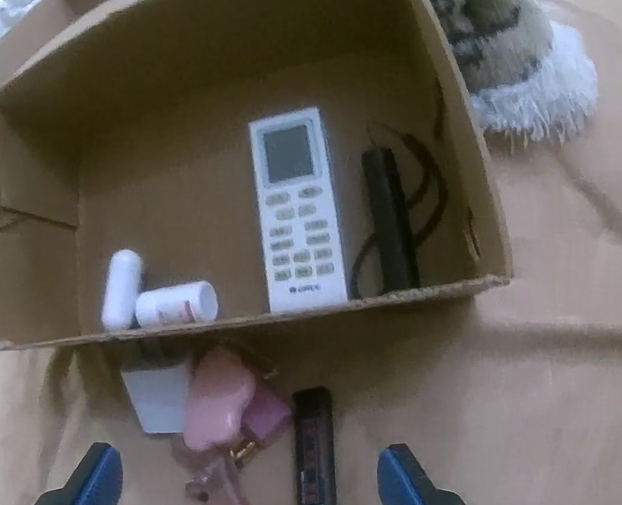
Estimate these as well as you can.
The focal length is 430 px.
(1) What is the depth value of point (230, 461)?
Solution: 19.1 centimeters.
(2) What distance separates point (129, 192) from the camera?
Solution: 29.5 centimeters.
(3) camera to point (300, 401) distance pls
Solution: 20.2 centimeters.
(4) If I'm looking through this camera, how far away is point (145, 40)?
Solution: 22.5 centimeters.
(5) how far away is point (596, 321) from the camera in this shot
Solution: 18.3 centimeters.
